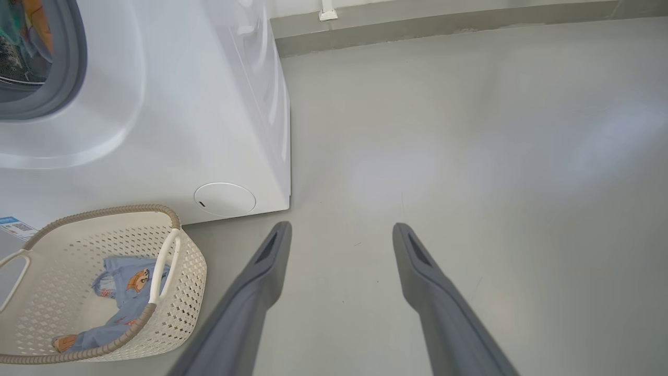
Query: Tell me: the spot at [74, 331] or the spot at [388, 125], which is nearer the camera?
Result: the spot at [74, 331]
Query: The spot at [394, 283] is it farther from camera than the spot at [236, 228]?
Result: no
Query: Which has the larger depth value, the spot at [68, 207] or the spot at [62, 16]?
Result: the spot at [68, 207]
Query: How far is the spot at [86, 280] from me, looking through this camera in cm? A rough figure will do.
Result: 47 cm
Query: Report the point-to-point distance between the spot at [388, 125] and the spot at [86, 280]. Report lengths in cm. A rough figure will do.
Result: 74 cm
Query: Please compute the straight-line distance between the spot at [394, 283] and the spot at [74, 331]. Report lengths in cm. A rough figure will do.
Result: 57 cm
